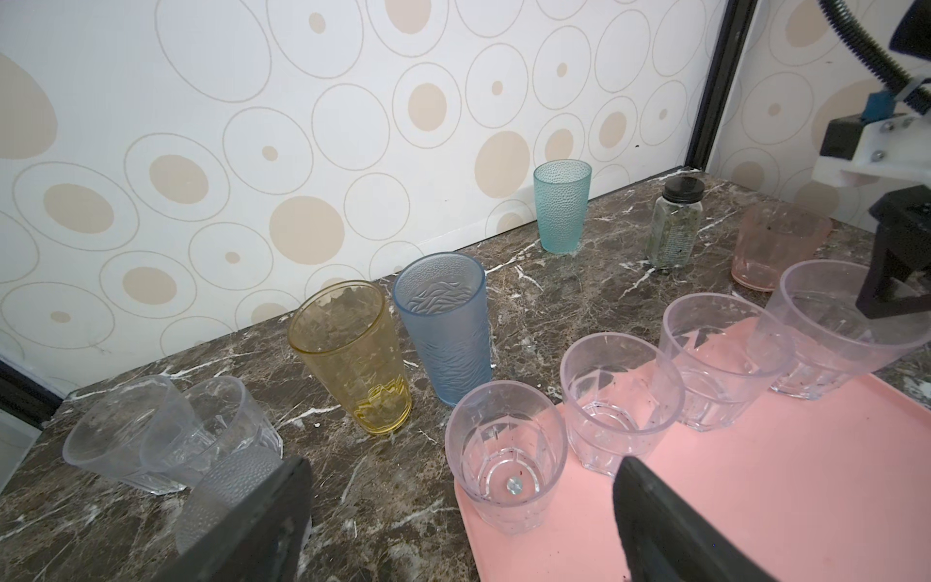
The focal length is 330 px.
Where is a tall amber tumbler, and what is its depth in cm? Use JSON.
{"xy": [366, 379], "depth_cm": 28.1}
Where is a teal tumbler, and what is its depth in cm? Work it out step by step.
Position in the image: (560, 225)
Edges: (536, 206), (586, 206)
Size in the image = 586 - 536 = 50 px
Physical size: about 7.0 cm
Distance = focal length * physical size / size in the image = 330 * 7.0 / 50 = 46.2 cm
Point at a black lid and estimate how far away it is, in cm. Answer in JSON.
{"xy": [683, 188], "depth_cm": 39.2}
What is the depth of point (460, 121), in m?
0.50
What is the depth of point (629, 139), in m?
0.62
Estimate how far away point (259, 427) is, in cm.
31.3
